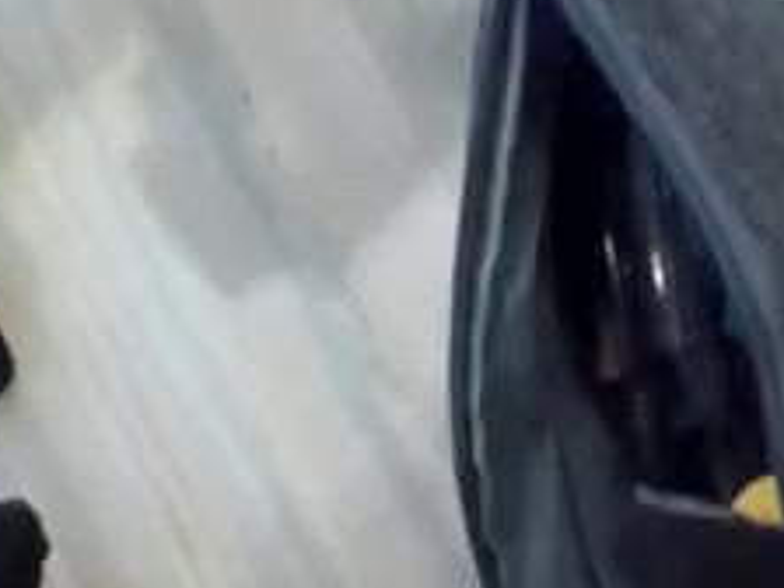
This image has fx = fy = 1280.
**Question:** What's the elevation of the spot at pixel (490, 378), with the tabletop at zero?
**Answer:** approximately 8.8 cm

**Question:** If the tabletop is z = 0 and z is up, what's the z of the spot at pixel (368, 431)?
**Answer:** approximately 0.0 cm

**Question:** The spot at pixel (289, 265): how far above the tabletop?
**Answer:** approximately 0.0 cm

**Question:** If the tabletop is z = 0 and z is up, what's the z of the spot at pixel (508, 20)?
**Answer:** approximately 9.0 cm

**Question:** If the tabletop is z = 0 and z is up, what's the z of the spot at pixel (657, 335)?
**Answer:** approximately 3.3 cm

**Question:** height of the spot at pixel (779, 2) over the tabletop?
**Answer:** approximately 5.1 cm

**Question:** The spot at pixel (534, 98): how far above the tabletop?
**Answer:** approximately 8.1 cm

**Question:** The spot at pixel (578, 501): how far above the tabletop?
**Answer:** approximately 5.5 cm

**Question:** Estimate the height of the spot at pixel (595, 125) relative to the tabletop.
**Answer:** approximately 4.6 cm

